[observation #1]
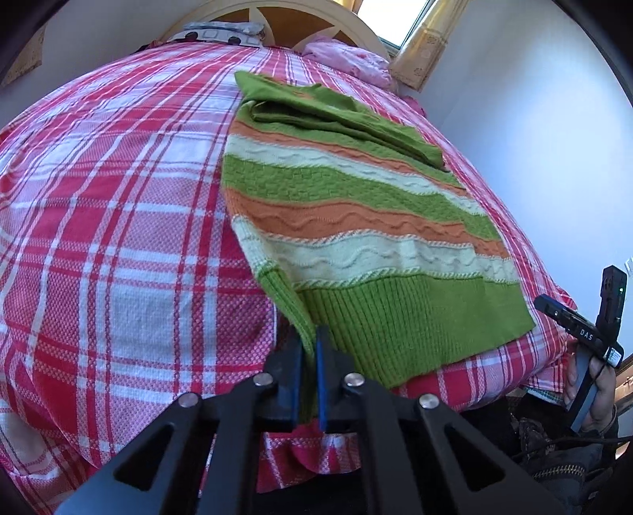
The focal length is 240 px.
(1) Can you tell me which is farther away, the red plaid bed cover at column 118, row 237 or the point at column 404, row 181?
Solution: point at column 404, row 181
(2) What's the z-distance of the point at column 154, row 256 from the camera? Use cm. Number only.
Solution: 12.2
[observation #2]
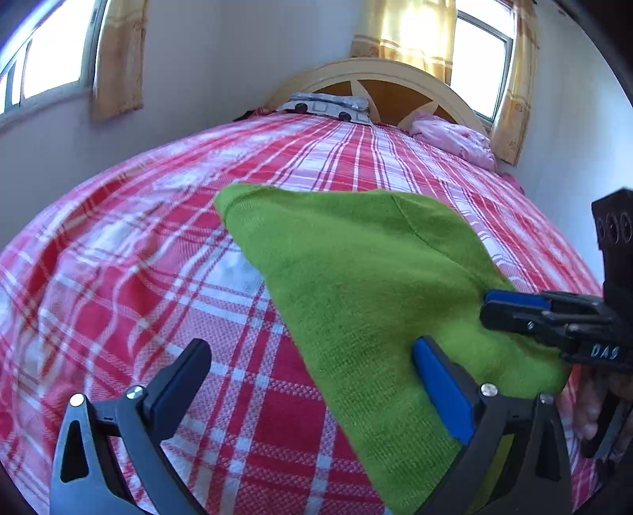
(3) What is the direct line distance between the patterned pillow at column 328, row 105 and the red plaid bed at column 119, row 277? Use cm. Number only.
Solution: 149.0
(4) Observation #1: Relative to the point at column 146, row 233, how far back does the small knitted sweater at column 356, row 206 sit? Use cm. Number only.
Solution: 6.5
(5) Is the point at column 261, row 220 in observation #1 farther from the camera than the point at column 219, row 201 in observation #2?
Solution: no
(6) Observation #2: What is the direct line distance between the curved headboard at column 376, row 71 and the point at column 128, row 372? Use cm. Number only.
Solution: 190.5
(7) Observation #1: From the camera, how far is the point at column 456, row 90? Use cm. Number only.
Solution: 144.6
